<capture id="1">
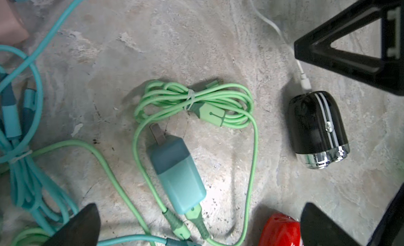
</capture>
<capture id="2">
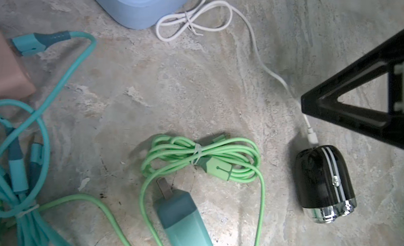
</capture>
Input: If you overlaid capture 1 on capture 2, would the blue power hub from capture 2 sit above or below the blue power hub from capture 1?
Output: below
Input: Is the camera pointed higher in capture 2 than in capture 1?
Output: yes
